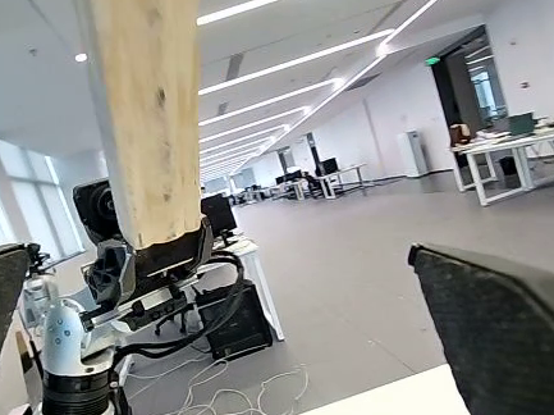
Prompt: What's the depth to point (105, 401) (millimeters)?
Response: around 357 mm

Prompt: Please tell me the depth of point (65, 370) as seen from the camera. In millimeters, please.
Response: around 333 mm

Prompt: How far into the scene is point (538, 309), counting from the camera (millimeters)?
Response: around 61 mm

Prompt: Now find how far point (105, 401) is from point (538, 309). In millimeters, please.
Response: around 402 mm

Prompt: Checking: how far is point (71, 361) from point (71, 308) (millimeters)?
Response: around 51 mm

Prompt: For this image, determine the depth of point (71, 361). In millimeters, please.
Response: around 333 mm

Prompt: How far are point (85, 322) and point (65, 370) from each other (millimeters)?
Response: around 57 mm

